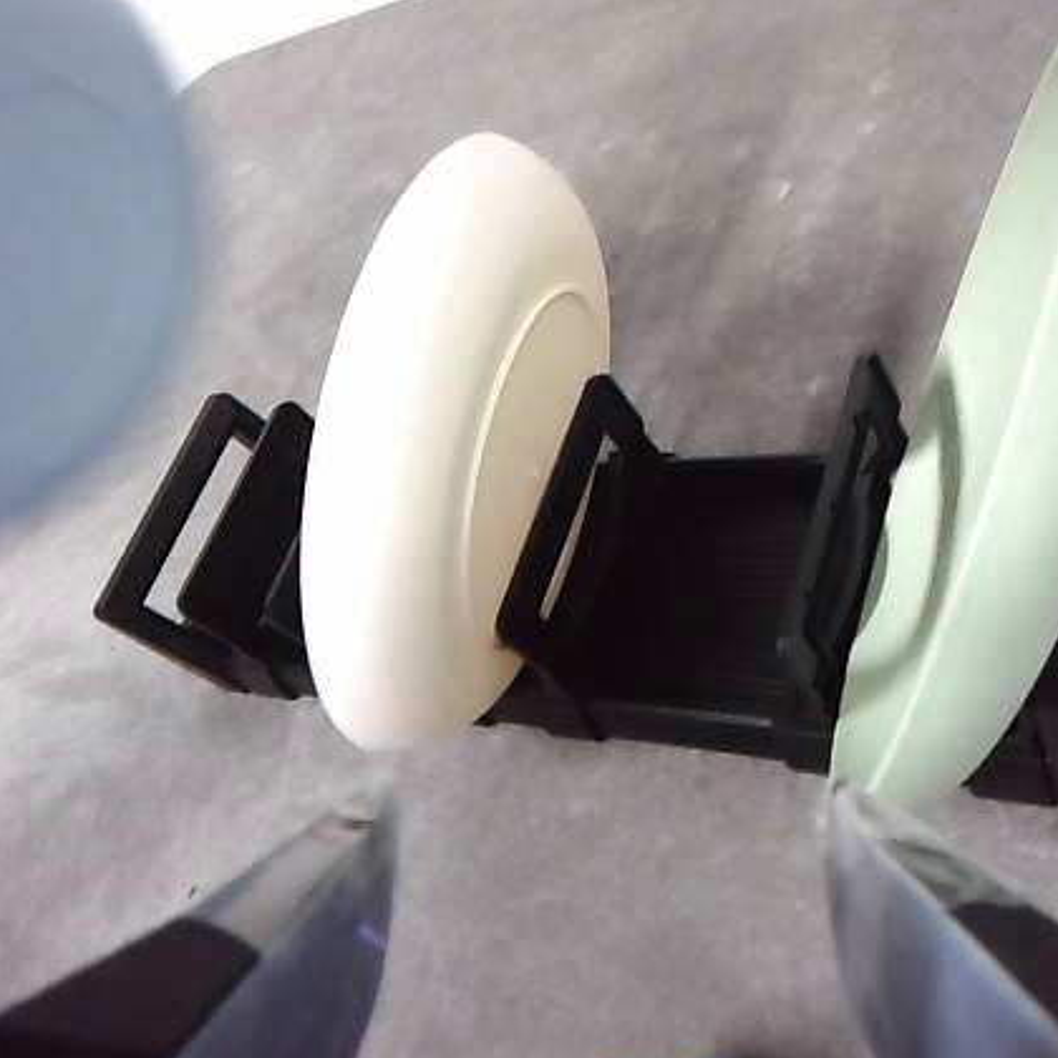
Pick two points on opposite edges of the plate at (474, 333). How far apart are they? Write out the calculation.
Actual size: about 17.7 cm
Edge pixels: (357, 742), (531, 152)
Size in pixels = sqrt((531 - 357)^2 + (742 - 152)^2) = 615 px
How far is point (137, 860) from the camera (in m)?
0.515
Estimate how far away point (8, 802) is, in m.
0.588
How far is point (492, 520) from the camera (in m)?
0.337
